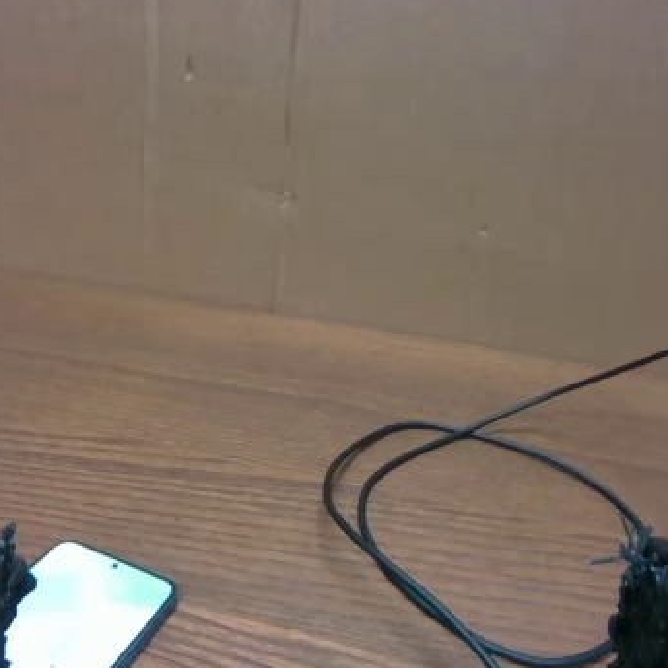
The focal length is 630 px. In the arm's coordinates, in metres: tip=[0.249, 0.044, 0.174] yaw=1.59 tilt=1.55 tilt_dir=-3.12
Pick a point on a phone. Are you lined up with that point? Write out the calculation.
Phone: pixel (94, 610)
Where the gripper would land if lowered straight down: below the picture
Gap right in the picture: about -0.093 m
Gap up in the picture: about 0.138 m
Picture right, in the arm's axes = (cos(yaw), sin(yaw)) = (cos(1.59), sin(1.59)) = (-0.019, 1.000)
Picture up, in the arm's axes = (-sin(yaw), cos(yaw)) = (-1.000, -0.019)
Move = gap right * picture right + gap up * picture up = -0.093 * (-0.019, 1.000) + 0.138 * (-1.000, -0.019) = (-0.136, -0.096) m
Goal = tip + move = (0.249, 0.044) + (-0.136, -0.096) = (0.113, -0.052) m
Length of the move = sqrt((-0.136)^2 + (-0.096)^2) = 0.166 m
Lined up (within 0.02 m)? 0.166 >= 0.02, so no
